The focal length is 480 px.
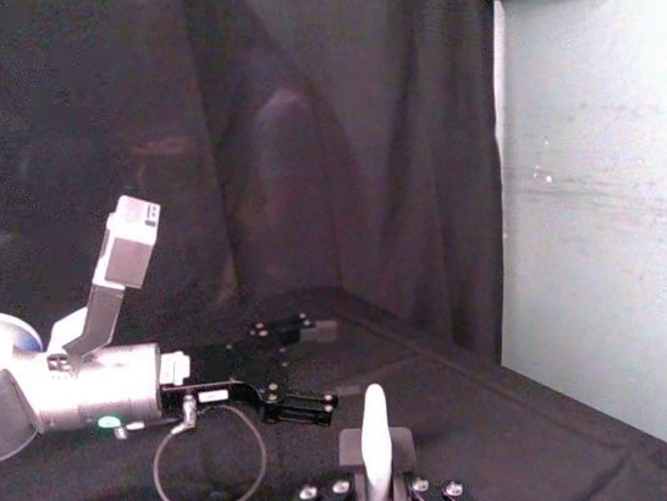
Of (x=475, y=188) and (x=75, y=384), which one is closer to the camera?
(x=75, y=384)

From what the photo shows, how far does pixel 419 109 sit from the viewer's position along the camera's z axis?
851 mm

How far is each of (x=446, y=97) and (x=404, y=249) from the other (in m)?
0.285

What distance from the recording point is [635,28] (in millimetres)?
653

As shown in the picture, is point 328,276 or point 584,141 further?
point 328,276

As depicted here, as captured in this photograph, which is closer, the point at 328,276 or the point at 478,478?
the point at 478,478

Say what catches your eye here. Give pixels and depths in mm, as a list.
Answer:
- spoon handle [374, 439]: 139 mm

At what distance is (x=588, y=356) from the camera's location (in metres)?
0.812

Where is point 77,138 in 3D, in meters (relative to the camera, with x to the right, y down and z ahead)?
(-0.376, -0.164, 0.714)

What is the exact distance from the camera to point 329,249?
909mm

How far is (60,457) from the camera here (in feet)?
1.598

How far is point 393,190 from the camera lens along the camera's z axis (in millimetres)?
890

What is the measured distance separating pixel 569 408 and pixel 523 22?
62.7cm

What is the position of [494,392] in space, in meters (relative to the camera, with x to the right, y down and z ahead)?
(0.178, 0.158, 0.524)

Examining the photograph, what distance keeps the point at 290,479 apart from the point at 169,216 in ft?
1.648

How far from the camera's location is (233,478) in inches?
17.09

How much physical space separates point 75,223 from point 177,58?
0.296m

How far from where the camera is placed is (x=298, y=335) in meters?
0.435
